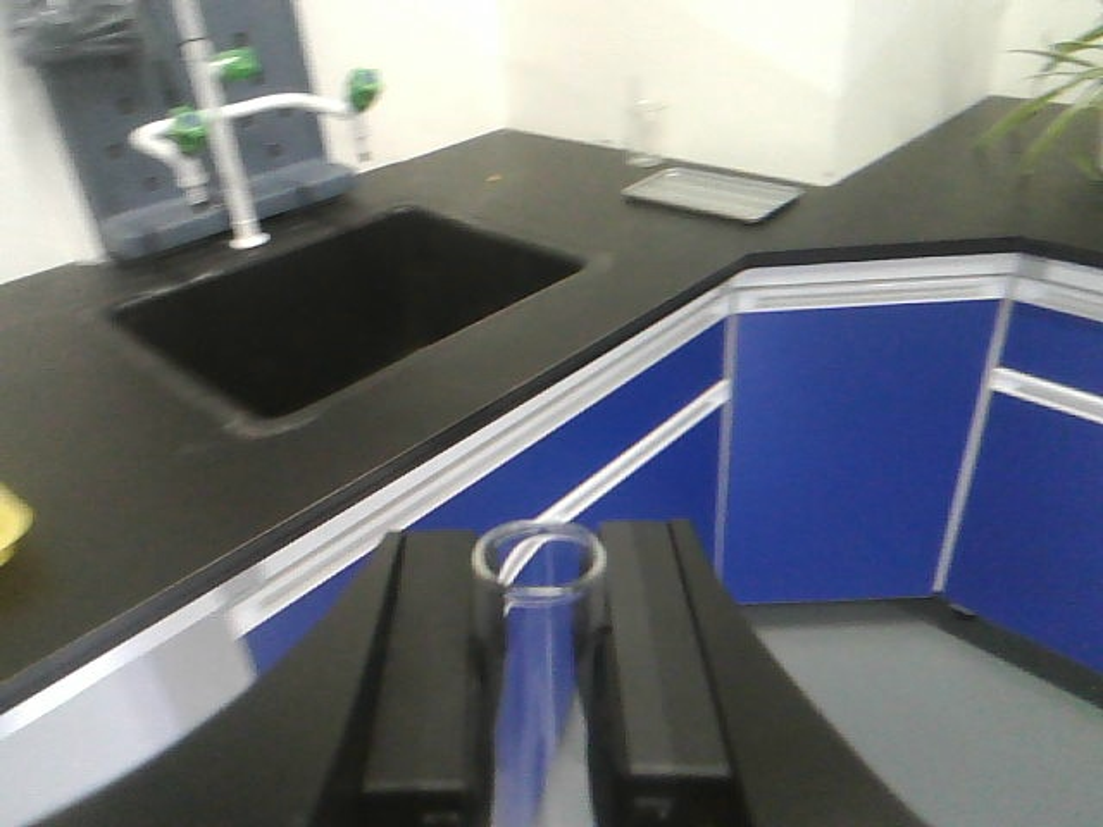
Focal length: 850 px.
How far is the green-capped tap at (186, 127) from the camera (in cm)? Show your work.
Real size ≈ 5.0 cm
Edges: (186, 107), (186, 154)
Size in the image = 154 − 107 = 47 px
Distance = focal length × real size / size in the image = 850 × 5.0 / 47 = 90.4 cm
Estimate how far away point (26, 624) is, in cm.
61.5
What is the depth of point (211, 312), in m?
1.16
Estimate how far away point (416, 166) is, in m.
1.54
